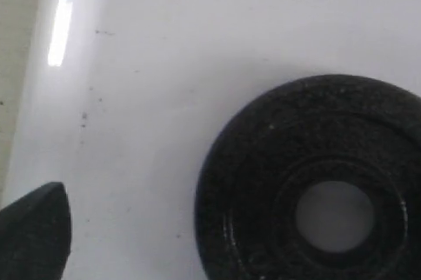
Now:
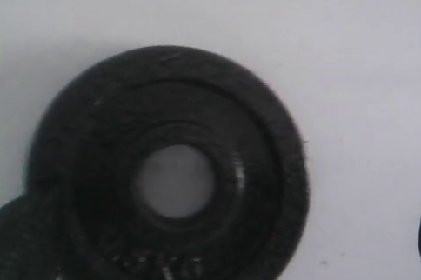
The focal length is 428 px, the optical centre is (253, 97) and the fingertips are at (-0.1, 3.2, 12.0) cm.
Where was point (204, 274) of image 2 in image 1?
out of view
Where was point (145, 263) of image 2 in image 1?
out of view
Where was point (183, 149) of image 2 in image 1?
[348, 186]
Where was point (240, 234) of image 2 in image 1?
out of view
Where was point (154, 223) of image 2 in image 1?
[302, 256]
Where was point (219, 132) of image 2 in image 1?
[389, 176]
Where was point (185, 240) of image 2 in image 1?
out of view
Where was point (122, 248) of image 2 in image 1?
[269, 271]
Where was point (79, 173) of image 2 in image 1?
[243, 190]
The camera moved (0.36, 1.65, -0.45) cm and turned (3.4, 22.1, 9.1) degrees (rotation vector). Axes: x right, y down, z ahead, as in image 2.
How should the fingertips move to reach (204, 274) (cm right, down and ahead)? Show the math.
In image 1: out of view, so can't triangulate
Depth by eye: about 13.8 cm
Right of the camera = (x - centre x) * depth / focal length = (204 - 253) * 13.8 / 428 = -1.6 cm
Down from the camera = (y - centre y) * depth / focal length = (274 - 97) * 13.8 / 428 = 5.7 cm
From the fingertips = (right, down, depth) - fingertips = (-1.6, 5.7, 13.8) - (-0.1, 3.2, 12.0) = (-1.5, 2.5, 1.8) cm
Between the fingers? no
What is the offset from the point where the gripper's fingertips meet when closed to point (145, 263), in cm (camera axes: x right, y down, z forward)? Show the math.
In image 1: out of view, so can't triangulate
Depth by eye: about 13.4 cm
Right of the camera = (x - centre x) * depth / focal length = (145 - 253) * 13.4 / 428 = -3.4 cm
Down from the camera = (y - centre y) * depth / focal length = (263 - 97) * 13.4 / 428 = 5.2 cm
From the fingertips = (right, down, depth) - fingertips = (-3.4, 5.2, 13.4) - (-0.1, 3.2, 12.0) = (-3.3, 2.0, 1.4) cm
Between the fingers? no
